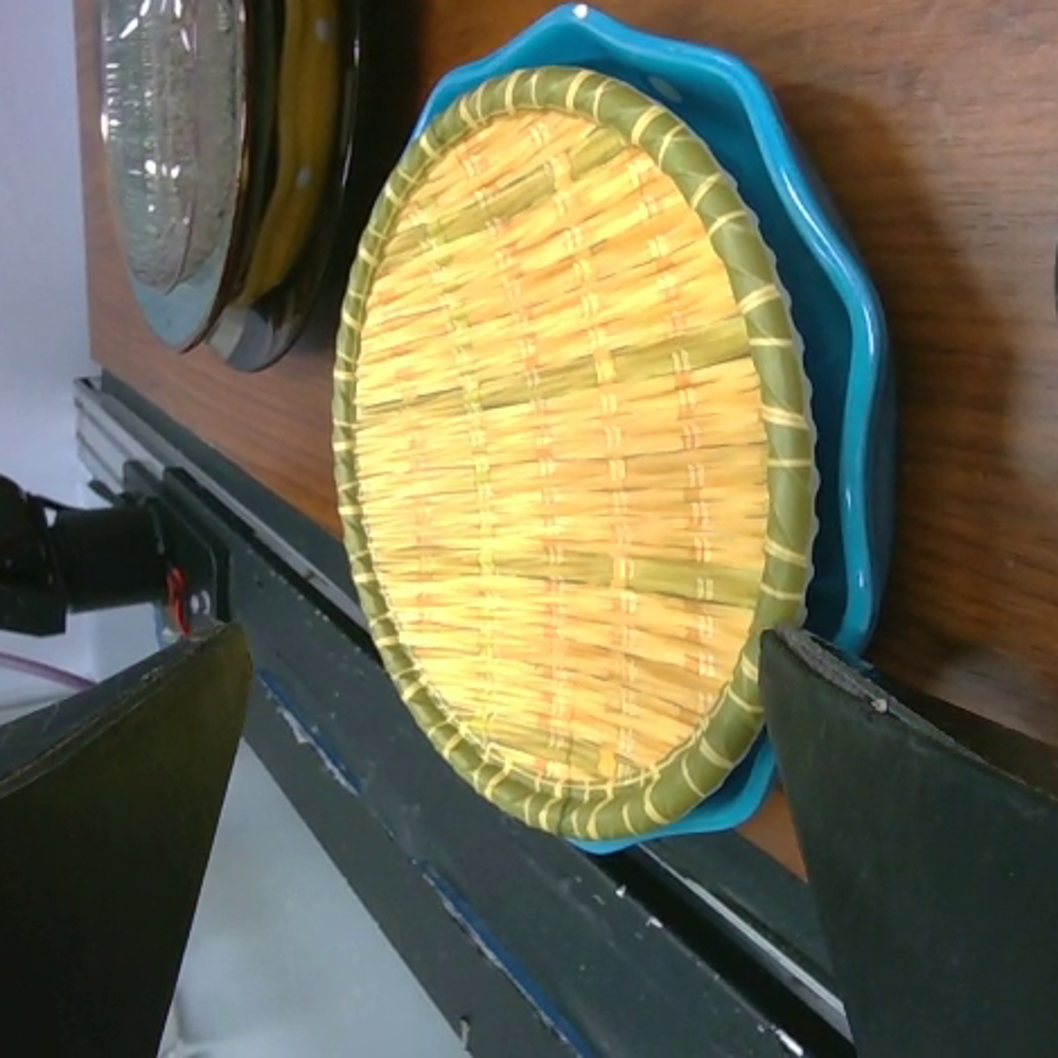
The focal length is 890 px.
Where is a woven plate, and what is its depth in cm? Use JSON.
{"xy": [569, 450], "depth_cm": 21.5}
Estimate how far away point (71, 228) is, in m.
0.715
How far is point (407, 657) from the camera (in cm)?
27.2
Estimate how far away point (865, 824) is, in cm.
10.5
